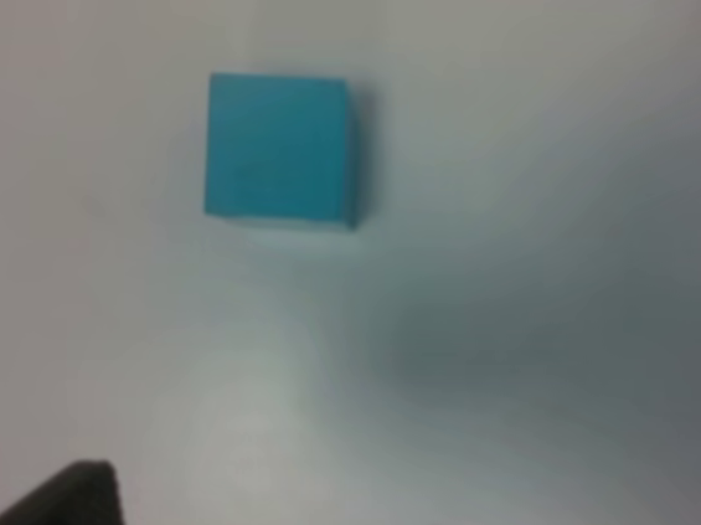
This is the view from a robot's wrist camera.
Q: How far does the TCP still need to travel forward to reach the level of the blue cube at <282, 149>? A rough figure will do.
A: 0.11 m
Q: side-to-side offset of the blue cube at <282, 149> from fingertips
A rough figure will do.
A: 0.03 m left
